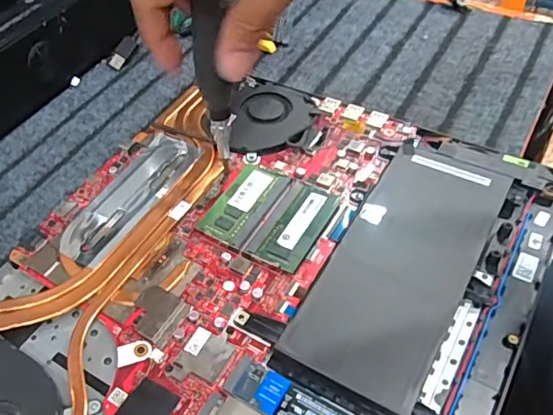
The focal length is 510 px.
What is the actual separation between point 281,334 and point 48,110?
0.307m

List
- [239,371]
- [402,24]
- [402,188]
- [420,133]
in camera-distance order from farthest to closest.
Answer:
[402,24]
[420,133]
[402,188]
[239,371]

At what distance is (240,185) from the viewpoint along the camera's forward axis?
354 millimetres

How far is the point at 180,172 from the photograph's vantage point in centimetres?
36.7

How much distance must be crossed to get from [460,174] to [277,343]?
176 mm

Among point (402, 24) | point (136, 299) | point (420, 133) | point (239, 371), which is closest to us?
point (239, 371)

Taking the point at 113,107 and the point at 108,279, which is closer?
the point at 108,279

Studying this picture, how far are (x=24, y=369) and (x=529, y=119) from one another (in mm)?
409

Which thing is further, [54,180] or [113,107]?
[113,107]

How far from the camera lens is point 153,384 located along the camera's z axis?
0.848 ft

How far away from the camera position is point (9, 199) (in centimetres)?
37.0

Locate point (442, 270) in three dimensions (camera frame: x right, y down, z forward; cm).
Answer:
(9.4, 3.8, 31.7)

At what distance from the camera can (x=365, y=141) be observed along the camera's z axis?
39.1cm

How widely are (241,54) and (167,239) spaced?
123 mm

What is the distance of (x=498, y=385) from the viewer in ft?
0.918

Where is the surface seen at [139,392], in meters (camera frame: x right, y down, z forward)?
(-0.072, 0.098, 0.255)

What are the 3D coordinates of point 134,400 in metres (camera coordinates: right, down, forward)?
(-0.074, 0.101, 0.253)

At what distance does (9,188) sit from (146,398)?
22.2 centimetres

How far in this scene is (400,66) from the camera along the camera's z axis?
492 mm

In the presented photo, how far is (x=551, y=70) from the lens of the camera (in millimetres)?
487

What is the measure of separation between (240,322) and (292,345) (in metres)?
0.033

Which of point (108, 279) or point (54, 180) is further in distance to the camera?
point (54, 180)

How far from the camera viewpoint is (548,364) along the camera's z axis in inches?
23.31
